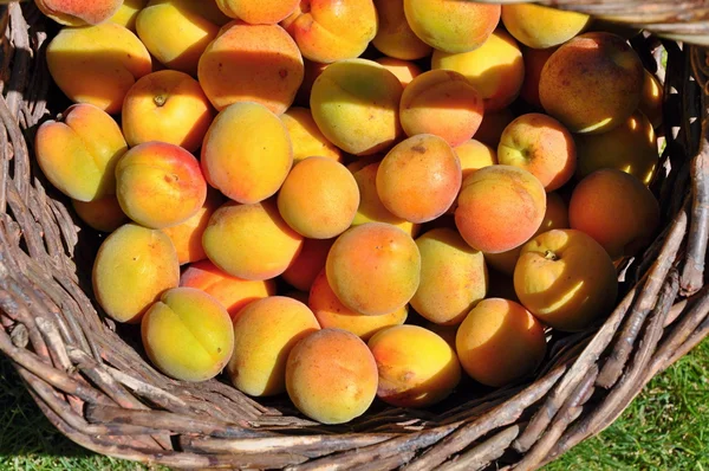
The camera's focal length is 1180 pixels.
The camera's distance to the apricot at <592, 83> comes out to 550 mm.
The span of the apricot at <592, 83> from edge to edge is 50 mm.
